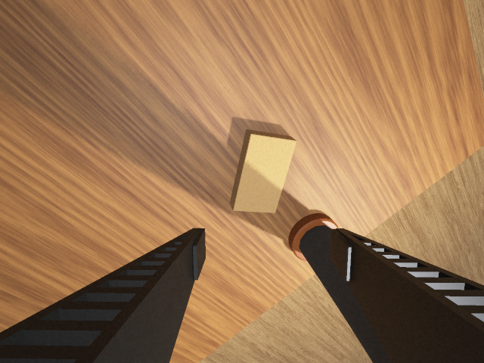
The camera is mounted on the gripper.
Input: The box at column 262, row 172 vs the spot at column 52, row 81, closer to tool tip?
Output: box
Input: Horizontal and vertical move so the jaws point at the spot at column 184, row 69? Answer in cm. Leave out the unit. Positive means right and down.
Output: -8.8, -13.7
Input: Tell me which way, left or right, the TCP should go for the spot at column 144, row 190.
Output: left
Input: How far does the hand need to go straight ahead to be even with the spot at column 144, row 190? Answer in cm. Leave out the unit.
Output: 23.0
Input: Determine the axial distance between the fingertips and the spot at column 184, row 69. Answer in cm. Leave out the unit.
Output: 20.4
